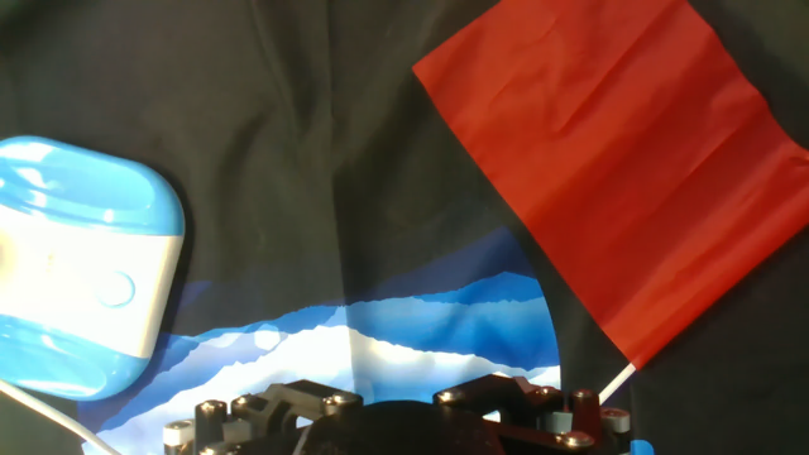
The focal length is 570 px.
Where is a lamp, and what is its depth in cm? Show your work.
Pixel: (76, 273)
Edge pixels: (92, 152), (92, 398)
Size in pixels = 398 - 152 = 246 px
True size ≈ 17.2 cm
Distance = focal length × true size / size in pixels = 570 × 17.2 / 246 = 39.9 cm
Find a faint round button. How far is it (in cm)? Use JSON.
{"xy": [114, 290], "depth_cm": 38.9}
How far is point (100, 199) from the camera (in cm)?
39.3
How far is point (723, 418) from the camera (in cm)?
42.7
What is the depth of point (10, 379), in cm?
39.2
